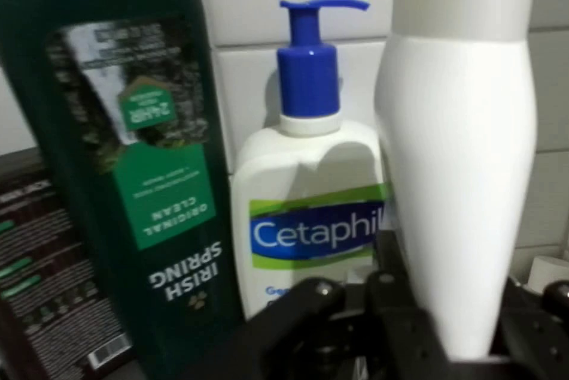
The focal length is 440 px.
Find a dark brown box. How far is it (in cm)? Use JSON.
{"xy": [39, 282], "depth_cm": 23.0}
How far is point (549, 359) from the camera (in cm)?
8.7
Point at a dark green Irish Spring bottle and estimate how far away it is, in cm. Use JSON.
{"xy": [129, 180], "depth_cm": 20.2}
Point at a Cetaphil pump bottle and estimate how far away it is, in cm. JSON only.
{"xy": [307, 174], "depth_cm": 21.6}
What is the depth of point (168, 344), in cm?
25.1
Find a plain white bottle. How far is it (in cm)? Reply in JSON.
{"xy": [457, 156], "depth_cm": 10.4}
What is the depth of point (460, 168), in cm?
10.4
